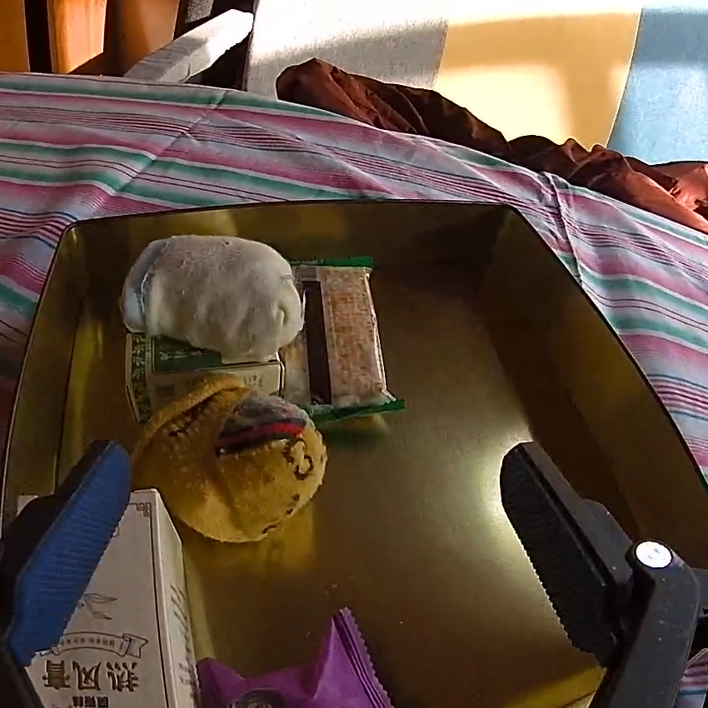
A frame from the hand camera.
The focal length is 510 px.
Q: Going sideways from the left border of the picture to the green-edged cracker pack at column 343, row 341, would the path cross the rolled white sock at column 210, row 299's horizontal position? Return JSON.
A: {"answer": "yes"}
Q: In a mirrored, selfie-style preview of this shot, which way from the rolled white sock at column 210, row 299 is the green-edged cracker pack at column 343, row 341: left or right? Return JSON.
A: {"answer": "left"}
